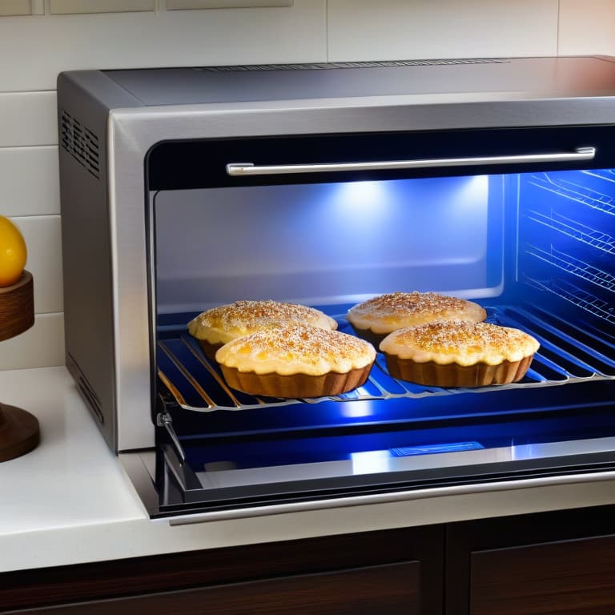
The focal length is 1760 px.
What's the depth to the pastry with sprinkled topping seen at [459, 353]? -> 4.4 ft
what length is the pastry with sprinkled topping seen at [459, 353] -> 0.4 ft
What's the z-distance of the golden tart crust seen at [296, 362] from the camera? -> 4.3 ft
